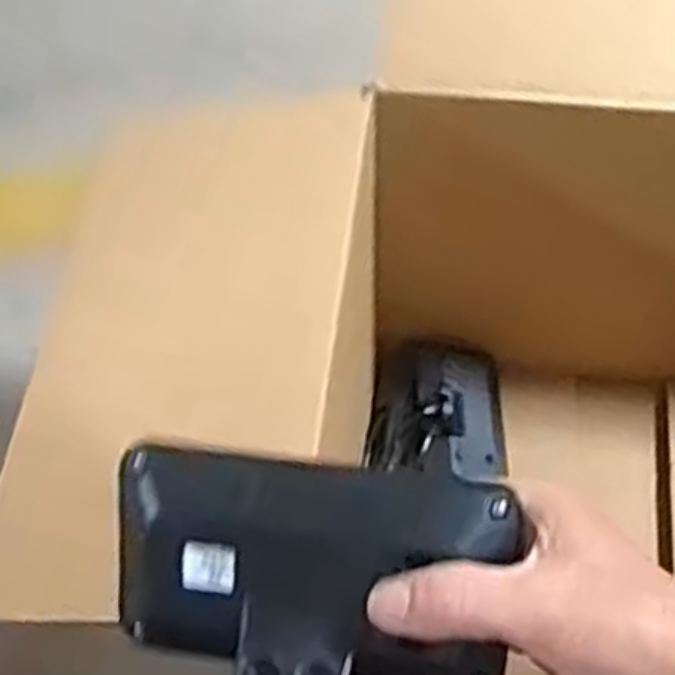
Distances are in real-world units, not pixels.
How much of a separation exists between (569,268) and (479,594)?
83.8cm

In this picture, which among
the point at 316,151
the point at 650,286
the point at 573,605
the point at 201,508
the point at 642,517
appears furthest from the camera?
the point at 650,286

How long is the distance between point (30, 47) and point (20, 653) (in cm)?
85.0

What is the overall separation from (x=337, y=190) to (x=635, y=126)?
0.499m

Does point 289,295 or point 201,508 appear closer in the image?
point 201,508

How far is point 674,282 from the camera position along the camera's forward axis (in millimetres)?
1141

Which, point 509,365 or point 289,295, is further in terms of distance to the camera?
point 509,365

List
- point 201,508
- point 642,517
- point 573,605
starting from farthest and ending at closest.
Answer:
point 642,517 > point 201,508 > point 573,605

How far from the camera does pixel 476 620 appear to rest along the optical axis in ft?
1.243

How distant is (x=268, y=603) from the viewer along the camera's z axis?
0.412 metres

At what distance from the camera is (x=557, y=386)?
1.126 meters

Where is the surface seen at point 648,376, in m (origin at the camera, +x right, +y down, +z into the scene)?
(0.339, 0.042, 1.152)

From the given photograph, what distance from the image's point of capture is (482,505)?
0.404 m

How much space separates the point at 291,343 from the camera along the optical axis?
70.4 centimetres

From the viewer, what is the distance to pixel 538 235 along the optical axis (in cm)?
117.8

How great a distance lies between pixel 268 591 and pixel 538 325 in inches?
32.46

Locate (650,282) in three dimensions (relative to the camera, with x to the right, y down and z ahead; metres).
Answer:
(0.338, -0.060, 1.151)

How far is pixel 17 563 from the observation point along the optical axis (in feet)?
2.274

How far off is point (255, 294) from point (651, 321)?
1.908 feet

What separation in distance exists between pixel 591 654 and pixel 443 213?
84.9cm

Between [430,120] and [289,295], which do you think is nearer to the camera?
[289,295]

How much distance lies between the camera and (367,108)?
31.80 inches

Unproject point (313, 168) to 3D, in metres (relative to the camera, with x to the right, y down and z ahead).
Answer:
(-0.016, -0.120, 0.781)
